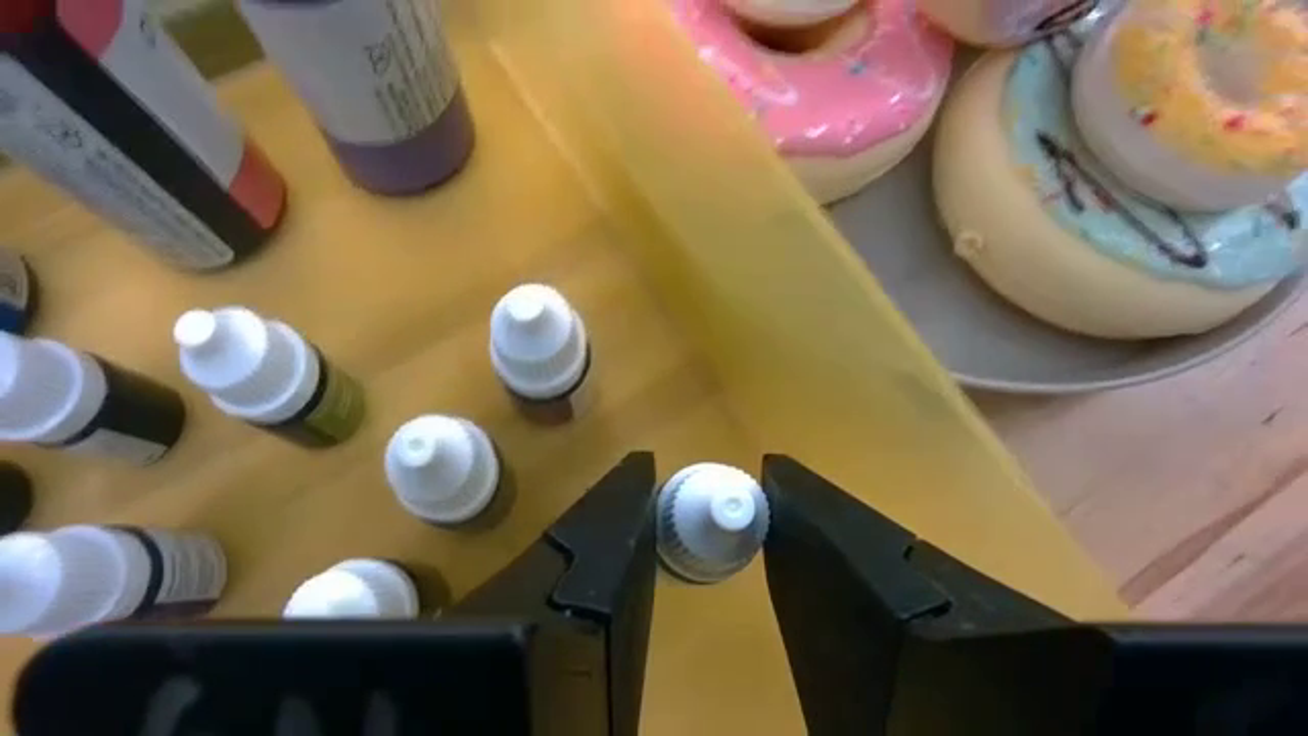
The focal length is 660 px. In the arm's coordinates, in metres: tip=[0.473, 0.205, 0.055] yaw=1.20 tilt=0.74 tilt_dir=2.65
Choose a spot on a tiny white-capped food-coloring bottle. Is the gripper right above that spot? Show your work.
Tiny white-capped food-coloring bottle: pixel (714, 520)
Spot straight below the gripper: (720, 489)
Gap right in the image ≈ -0.004 m
Gap up in the image ≈ -0.008 m
Image right, in the arm's axes = (cos(yaw), sin(yaw)) = (cos(1.20), sin(1.20)) = (0.362, 0.932)
Image up, in the arm's axes = (-sin(yaw), cos(yaw)) = (-0.932, 0.362)
Move = gap right × image right + gap up × image up = -0.004 × (0.362, 0.932) + (-0.008) × (-0.932, 0.362) = (0.006, -0.007) m
New position = tip + move = (0.473, 0.205) + (0.006, -0.007) = (0.479, 0.198) m
Distance to move = √(0.006² + (-0.007)²) = 0.009 m
Lined up (within 0.02 m)? 0.009 < 0.02, so yes
